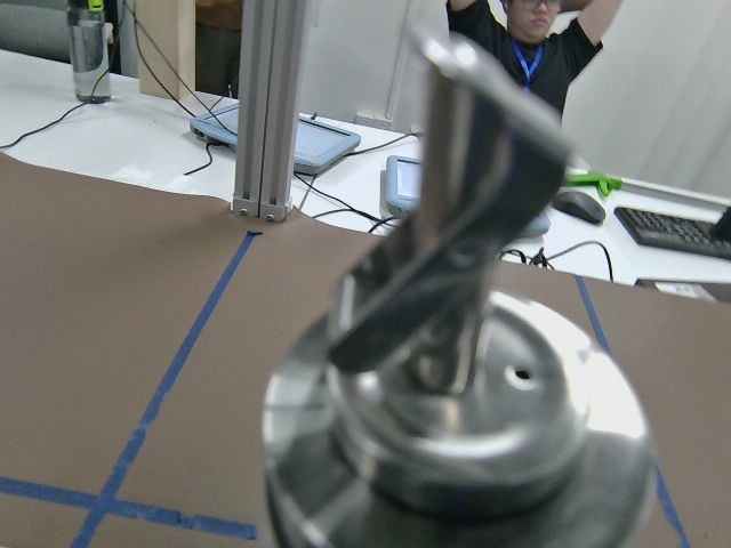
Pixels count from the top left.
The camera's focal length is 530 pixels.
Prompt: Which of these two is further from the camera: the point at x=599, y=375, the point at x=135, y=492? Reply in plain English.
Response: My answer is the point at x=135, y=492.

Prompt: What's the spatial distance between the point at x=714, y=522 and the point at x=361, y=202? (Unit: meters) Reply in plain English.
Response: Around 0.690 meters, point to point.

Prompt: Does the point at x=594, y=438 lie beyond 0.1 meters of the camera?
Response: Yes.

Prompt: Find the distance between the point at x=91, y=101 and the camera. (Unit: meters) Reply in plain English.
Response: Its depth is about 1.128 meters.

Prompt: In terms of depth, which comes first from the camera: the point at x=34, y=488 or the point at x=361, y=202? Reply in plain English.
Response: Closer: the point at x=34, y=488

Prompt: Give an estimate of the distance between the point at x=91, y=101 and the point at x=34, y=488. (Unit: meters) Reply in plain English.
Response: The distance is about 1.016 meters.

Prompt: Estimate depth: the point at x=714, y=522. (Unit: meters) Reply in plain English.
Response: 0.396 meters.

